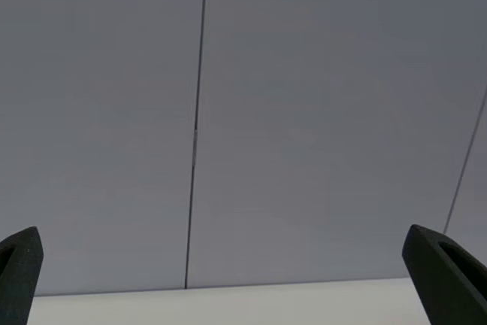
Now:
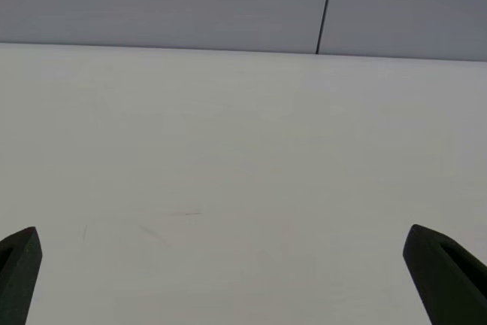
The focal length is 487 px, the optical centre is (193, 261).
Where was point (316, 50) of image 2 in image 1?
[185, 285]
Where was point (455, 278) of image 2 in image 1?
on the gripper
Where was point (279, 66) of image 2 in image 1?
[156, 304]
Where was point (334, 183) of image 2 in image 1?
out of view
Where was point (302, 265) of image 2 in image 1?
out of view
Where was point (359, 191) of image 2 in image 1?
out of view
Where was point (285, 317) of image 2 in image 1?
out of view
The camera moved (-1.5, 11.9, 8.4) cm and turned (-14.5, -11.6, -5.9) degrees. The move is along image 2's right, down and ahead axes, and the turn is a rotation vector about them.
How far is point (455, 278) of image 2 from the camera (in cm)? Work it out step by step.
Match in image 1: it moves with the camera, so can't triangulate
Depth by eye ≈ 10.1 cm
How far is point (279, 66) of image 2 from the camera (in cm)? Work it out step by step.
Match in image 1: (156, 304)
Lens distortion: small
Corrected for the turn = (156, 304) rotated by (14.5, 11.6, 5.9) degrees = (258, 181)
Disparity in y = 181 − 66 = 115 px
Pixels from centre = 181 − 261 = -80 px
Depth = (focal length × move down − pixels from centre × move ahead) ÷ disparity = (487 × 11.9 − (-80) × 8.4) ÷ 115 = (5795.3 − (-672)) ÷ 115 = 6467.3 ÷ 115 = 56.2 cm
